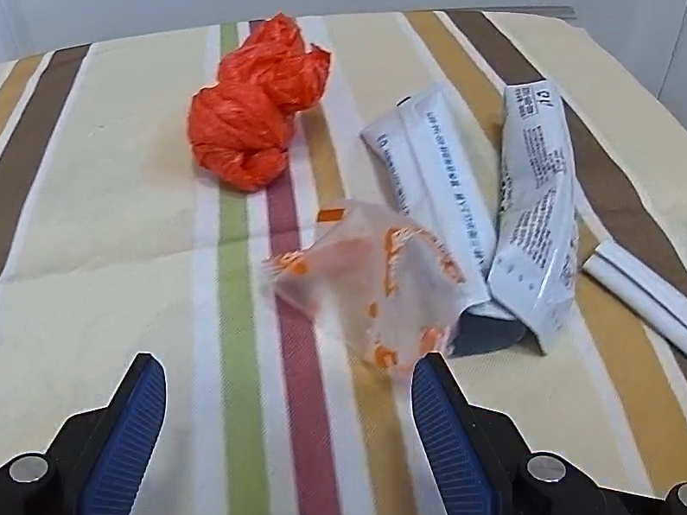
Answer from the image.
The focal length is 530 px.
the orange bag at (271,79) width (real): 0.041m
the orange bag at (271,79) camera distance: 0.220m
